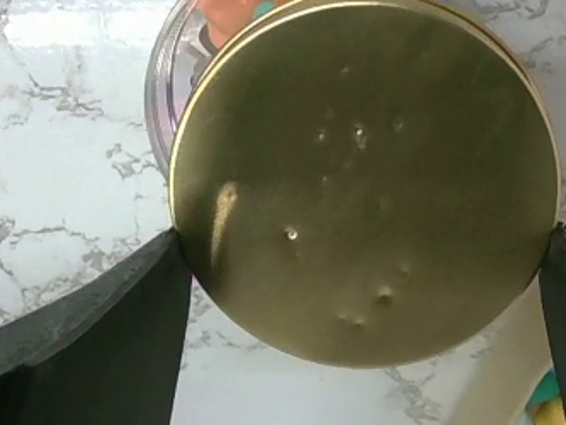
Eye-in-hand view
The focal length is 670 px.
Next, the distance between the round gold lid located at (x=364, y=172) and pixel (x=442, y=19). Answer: From the round gold lid located at (x=364, y=172) to pixel (x=442, y=19) it is 33 mm.
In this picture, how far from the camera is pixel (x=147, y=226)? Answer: Pixel (x=147, y=226) sits 242 mm from the camera.
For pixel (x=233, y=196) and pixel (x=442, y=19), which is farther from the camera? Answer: Comparing pixel (x=233, y=196) with pixel (x=442, y=19), the object at greater depth is pixel (x=233, y=196).
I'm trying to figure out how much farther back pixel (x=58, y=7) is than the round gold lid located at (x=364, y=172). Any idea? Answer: From the camera, pixel (x=58, y=7) is more distant than the round gold lid located at (x=364, y=172) by 83 mm.
